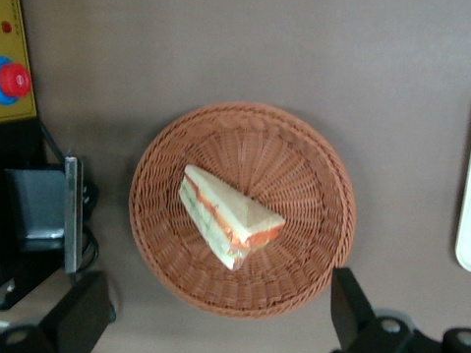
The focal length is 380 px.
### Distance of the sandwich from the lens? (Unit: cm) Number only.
43.2

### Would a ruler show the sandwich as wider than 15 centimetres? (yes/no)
No.

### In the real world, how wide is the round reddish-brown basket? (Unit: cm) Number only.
29.0

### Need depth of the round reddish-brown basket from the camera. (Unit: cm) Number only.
51.2

